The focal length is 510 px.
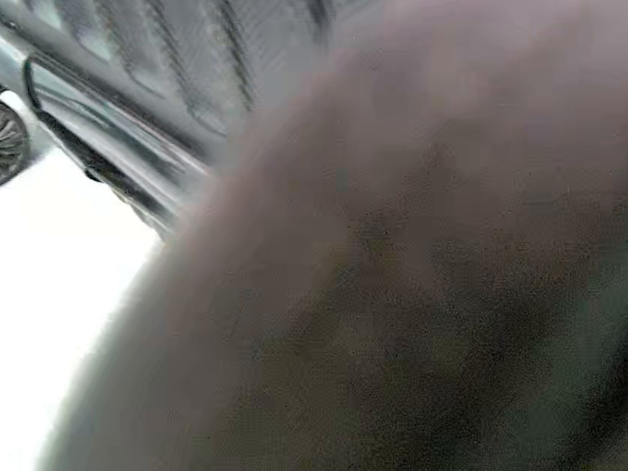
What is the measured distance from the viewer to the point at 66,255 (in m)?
0.292

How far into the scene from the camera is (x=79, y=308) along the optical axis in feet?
0.893

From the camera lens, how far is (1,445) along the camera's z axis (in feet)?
0.783

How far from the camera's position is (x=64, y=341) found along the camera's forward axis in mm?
262

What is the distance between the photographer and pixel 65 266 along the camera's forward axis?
0.947 ft

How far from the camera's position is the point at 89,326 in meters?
0.264

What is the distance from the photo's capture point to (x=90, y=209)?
1.011ft

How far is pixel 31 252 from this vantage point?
298 millimetres
